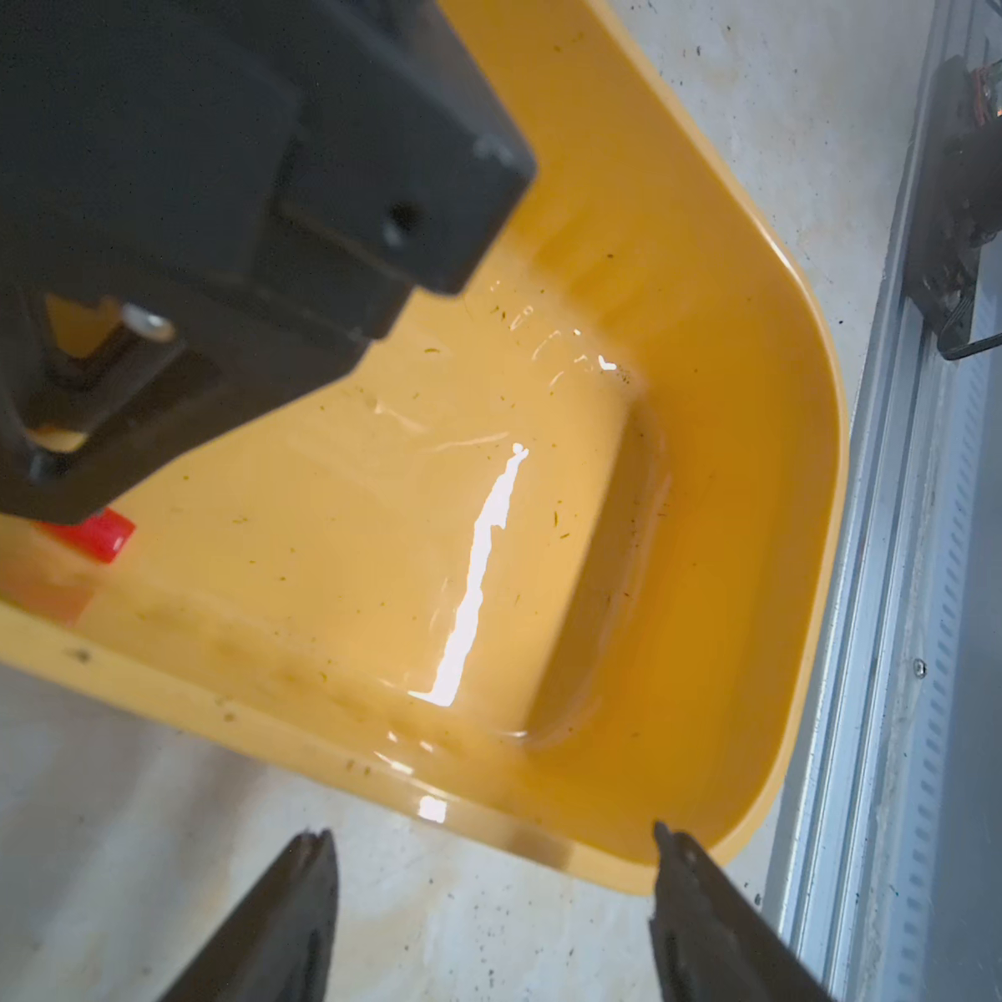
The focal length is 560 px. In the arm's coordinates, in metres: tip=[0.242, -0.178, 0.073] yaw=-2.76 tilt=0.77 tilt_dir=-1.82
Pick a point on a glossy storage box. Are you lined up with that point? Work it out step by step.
Glossy storage box: pixel (470, 589)
Spot straight below the gripper: (469, 839)
Gap right in the picture ≈ 0.033 m
Gap up in the picture ≈ 0.040 m
Picture right, in the arm's axes = (cos(yaw), sin(yaw)) = (cos(-2.76), sin(-2.76)) = (-0.928, -0.372)
Picture up, in the arm's axes = (-sin(yaw), cos(yaw)) = (0.372, -0.928)
Move = gap right · picture right + gap up · picture up = 0.033 · (-0.928, -0.372) + 0.040 · (0.372, -0.928) = (-0.016, -0.049) m
New position = tip + move = (0.242, -0.178) + (-0.016, -0.049) = (0.226, -0.227) m
Length of the move = √((-0.016)² + (-0.049)²) = 0.052 m
Lined up (within 0.02 m)? 0.052 ≥ 0.02, so no
